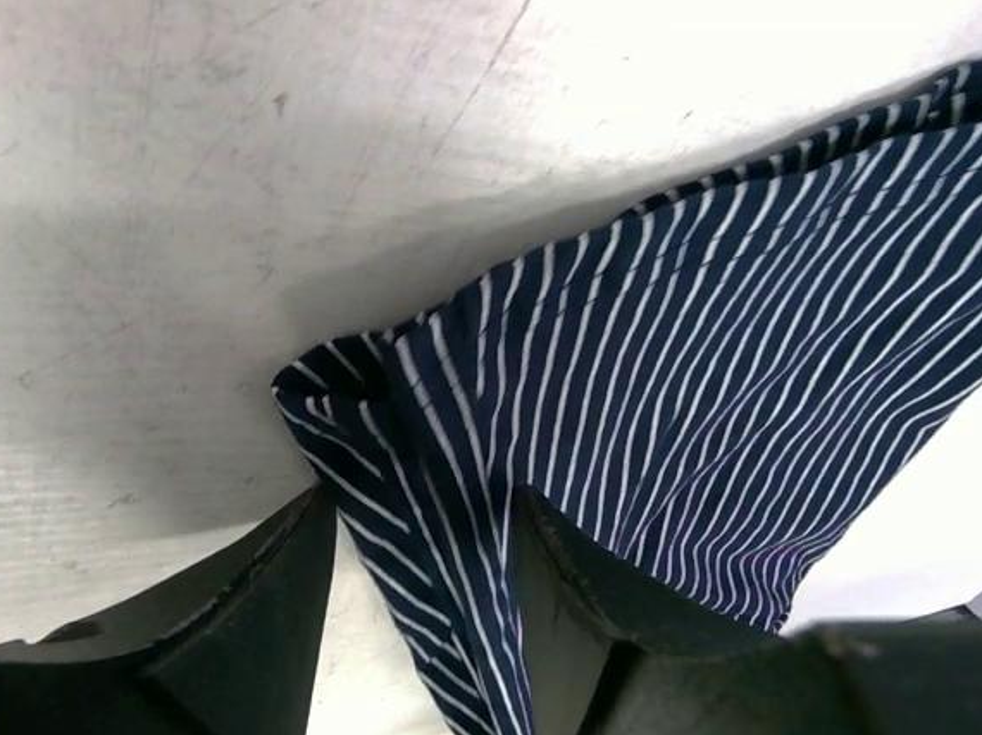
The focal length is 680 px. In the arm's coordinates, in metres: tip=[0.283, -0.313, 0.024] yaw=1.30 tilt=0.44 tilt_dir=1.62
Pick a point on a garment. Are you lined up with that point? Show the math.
Garment: at (708, 372)
Where the gripper would land: (423, 493)
Offset right in the image: about 0.074 m
Offset up in the image: about 0.011 m
Image right, in the arm's axes = (cos(yaw), sin(yaw)) = (cos(1.30), sin(1.30)) = (0.267, 0.964)
Image up, in the arm's axes = (-sin(yaw), cos(yaw)) = (-0.964, 0.267)
Move = offset right * image right + offset up * image up = 0.074 * (0.267, 0.964) + 0.011 * (-0.964, 0.267) = (0.009, 0.074) m
Target = tip + move = (0.283, -0.313) + (0.009, 0.074) = (0.292, -0.239) m
Distance to move = sqrt(0.009^2 + 0.074^2) = 0.075 m
Lined up (within 0.02 m)? 0.075 >= 0.02, so no
